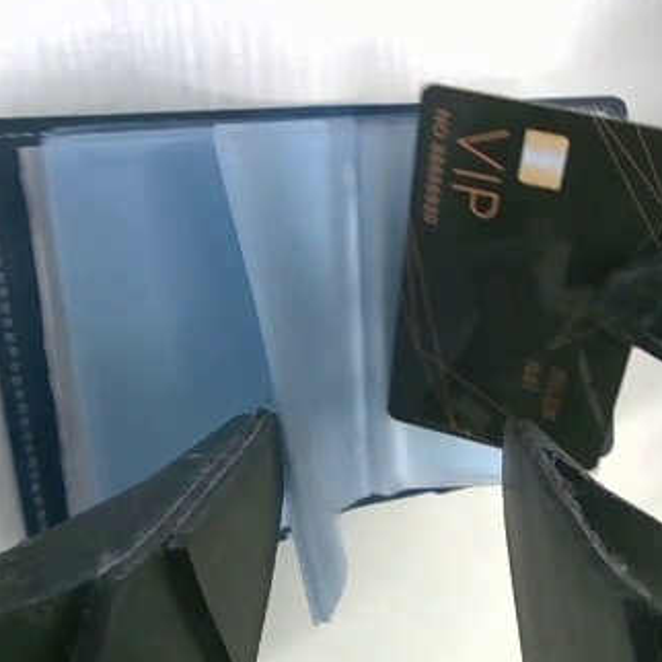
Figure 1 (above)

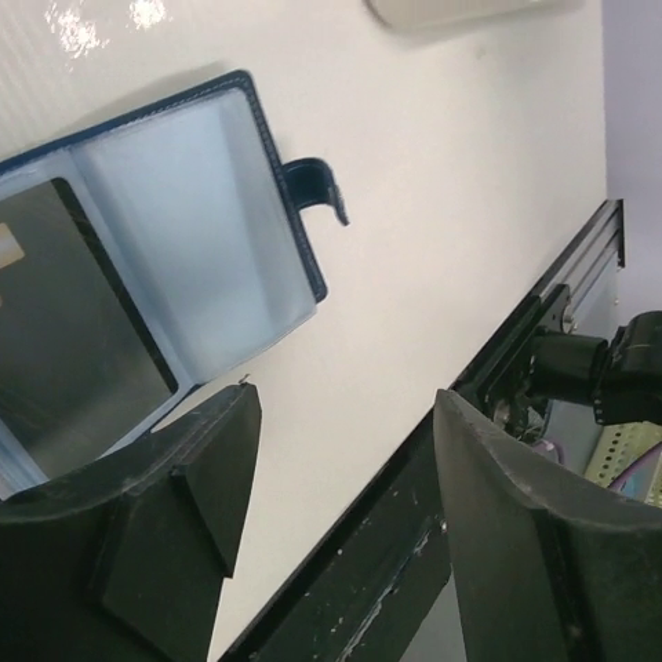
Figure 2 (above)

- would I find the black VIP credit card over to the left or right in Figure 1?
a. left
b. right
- b.
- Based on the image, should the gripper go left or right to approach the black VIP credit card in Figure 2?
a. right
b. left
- b.
